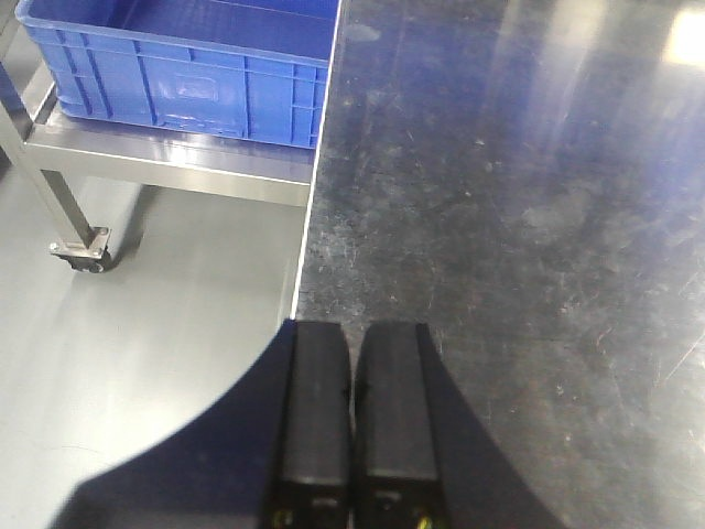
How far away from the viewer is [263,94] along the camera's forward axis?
0.752 metres

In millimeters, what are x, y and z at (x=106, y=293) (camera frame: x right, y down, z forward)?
(-487, 116, 1143)

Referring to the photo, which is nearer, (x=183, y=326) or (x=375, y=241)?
(x=375, y=241)

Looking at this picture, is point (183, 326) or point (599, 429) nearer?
point (599, 429)

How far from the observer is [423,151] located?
0.316 m

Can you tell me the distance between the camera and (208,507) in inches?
2.41

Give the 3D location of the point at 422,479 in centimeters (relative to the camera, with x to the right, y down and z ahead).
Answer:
(1.1, 3.3, 7.5)

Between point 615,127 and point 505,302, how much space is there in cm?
15.2

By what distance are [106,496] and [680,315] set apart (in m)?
0.285

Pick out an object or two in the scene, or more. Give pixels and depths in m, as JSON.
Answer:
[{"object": "blue crate", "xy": [188, 66], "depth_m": 0.721}]

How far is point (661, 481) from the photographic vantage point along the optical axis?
0.219 meters

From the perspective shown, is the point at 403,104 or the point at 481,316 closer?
the point at 481,316

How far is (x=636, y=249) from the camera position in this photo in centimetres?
29.2

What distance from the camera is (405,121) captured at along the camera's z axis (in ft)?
1.067

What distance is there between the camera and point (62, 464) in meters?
0.954

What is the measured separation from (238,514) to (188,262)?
118.6cm

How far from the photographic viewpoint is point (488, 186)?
30.8cm

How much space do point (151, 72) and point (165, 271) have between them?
1.812 ft
